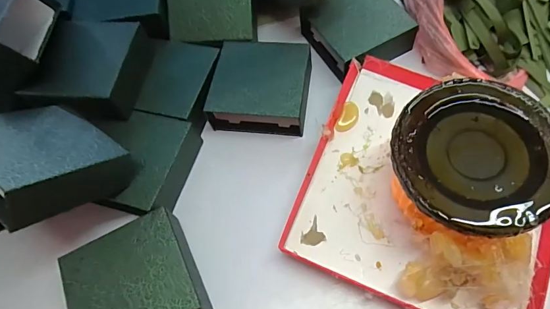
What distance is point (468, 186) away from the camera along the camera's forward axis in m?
0.245

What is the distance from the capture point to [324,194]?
12.72 inches

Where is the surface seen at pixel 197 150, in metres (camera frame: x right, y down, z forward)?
(-0.077, -0.004, 0.370)

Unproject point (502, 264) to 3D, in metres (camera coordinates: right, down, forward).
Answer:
(0.152, 0.074, 0.238)

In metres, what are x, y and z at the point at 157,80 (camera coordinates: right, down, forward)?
(-0.119, -0.075, 0.381)

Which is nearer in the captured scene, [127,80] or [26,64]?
[26,64]

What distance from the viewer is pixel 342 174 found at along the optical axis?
1.077 feet

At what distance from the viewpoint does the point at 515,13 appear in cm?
37.7

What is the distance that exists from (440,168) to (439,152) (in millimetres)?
12

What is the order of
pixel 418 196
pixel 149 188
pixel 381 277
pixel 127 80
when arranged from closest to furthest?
pixel 418 196, pixel 381 277, pixel 149 188, pixel 127 80

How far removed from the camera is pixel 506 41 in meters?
0.371

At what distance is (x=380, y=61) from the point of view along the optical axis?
14.12 inches

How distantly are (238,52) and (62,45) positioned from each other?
16.3 centimetres

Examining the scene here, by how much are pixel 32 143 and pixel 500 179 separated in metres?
0.336

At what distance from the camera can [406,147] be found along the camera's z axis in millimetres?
255

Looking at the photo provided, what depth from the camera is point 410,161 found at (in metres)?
0.251

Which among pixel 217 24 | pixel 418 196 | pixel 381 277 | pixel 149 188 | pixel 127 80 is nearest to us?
pixel 418 196

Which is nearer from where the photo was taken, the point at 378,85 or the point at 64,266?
the point at 64,266

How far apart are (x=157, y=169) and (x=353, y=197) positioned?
0.173 m

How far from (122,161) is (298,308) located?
19.4 cm

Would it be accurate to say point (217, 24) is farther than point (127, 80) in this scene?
Yes

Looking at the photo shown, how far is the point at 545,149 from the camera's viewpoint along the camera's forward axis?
0.243m

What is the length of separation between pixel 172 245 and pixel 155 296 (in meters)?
0.039
